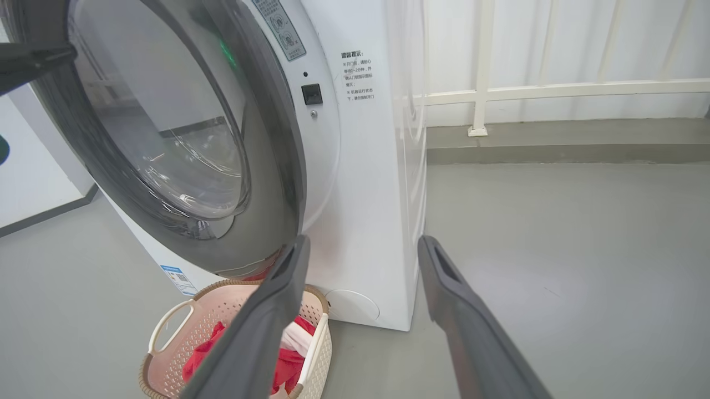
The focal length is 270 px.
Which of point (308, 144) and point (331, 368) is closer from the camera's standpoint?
point (308, 144)

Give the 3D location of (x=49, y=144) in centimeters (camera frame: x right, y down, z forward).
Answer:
(-158.0, -39.8, 133.3)

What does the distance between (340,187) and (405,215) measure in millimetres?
116

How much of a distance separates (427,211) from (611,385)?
0.60 metres

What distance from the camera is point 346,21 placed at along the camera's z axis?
0.26 metres

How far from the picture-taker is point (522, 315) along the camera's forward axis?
22.39 inches

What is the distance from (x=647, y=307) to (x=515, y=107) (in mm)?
981

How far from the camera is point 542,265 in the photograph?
0.66 meters

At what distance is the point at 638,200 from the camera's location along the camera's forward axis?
0.80 m

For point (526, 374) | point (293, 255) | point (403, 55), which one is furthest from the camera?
point (403, 55)

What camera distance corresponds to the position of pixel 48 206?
141.4 centimetres

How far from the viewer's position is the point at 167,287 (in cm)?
80.7

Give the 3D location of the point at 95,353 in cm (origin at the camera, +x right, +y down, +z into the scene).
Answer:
(-64.1, 32.8, 64.4)

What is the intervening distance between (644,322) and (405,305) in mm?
481

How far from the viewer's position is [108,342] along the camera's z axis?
66.7 cm

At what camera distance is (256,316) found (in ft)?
0.23

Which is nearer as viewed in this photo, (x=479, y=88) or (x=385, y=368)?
(x=385, y=368)

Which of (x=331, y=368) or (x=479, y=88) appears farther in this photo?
(x=479, y=88)

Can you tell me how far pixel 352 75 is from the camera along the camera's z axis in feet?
0.93

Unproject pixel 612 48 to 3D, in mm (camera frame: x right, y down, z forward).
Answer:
(910, -613, 906)

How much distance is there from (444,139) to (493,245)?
62.8 cm

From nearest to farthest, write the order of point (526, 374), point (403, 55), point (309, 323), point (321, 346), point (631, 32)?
point (526, 374) → point (403, 55) → point (321, 346) → point (309, 323) → point (631, 32)

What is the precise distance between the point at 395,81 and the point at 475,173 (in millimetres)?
894
